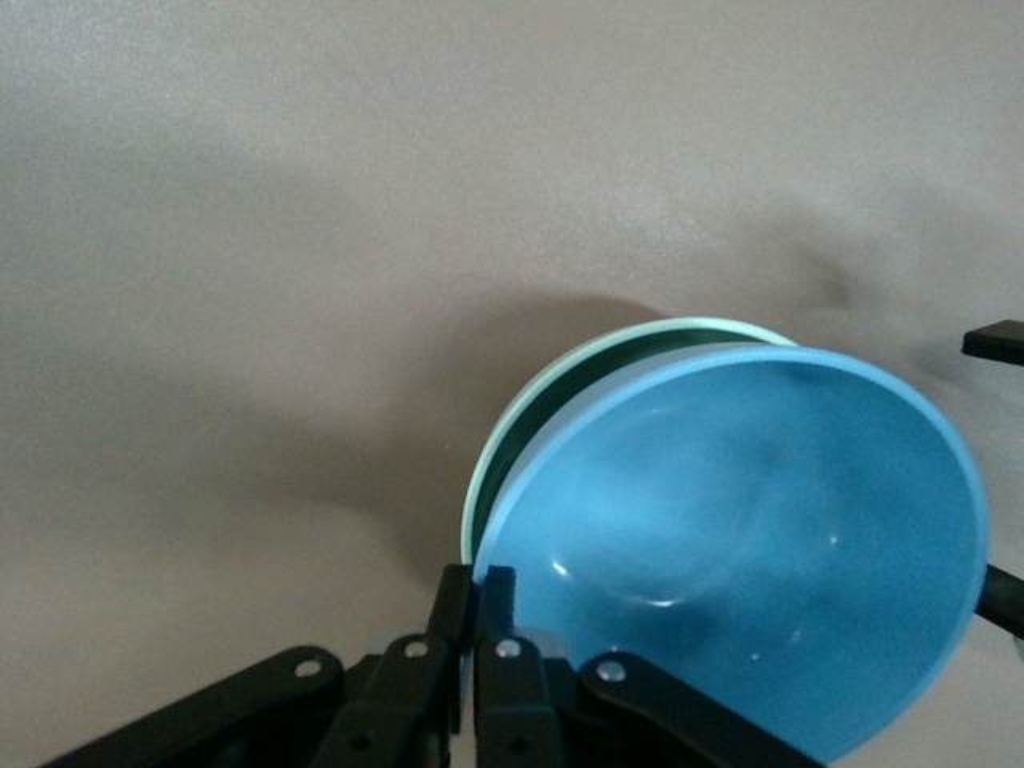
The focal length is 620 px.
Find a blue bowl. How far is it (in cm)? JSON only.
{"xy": [756, 519], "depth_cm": 19.7}
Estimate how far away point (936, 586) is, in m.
0.16
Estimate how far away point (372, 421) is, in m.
0.22
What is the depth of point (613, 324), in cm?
22.4
